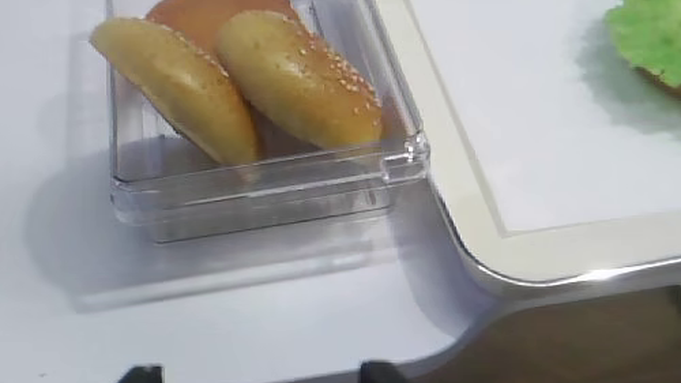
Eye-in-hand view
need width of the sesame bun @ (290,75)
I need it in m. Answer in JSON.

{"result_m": 0.043}

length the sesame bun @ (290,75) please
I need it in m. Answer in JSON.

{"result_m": 0.082}

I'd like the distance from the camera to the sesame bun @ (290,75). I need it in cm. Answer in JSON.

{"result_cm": 28.3}

